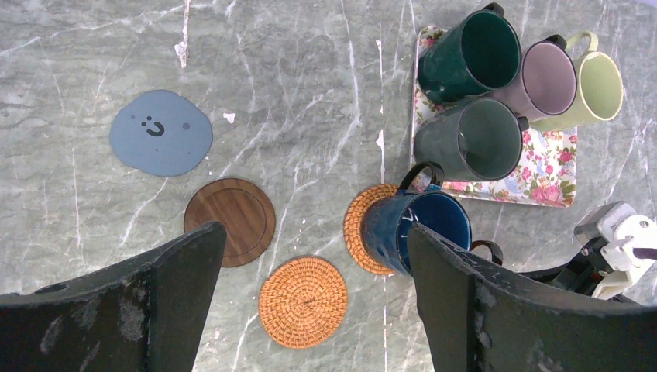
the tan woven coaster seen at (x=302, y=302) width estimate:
9.8cm.
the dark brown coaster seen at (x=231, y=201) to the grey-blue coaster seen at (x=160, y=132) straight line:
9.5cm.
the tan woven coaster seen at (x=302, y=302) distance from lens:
36.3cm.
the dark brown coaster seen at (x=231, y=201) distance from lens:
34.0cm.
